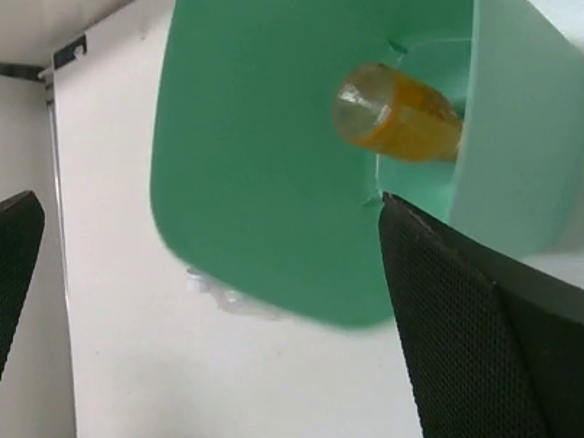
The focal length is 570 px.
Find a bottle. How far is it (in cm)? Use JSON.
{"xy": [389, 115], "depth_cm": 39.3}
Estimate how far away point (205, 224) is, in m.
0.384
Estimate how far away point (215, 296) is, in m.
0.701
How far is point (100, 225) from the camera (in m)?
0.886
